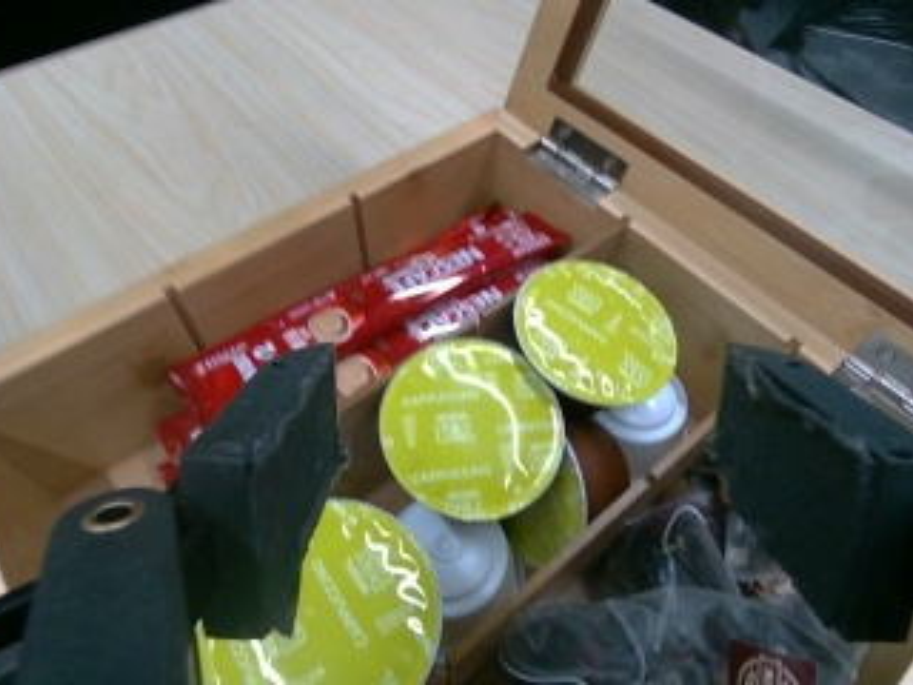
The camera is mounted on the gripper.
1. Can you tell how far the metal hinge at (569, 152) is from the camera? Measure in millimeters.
Somewhere near 243mm.
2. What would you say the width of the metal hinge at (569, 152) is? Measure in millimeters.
Roughly 19mm.
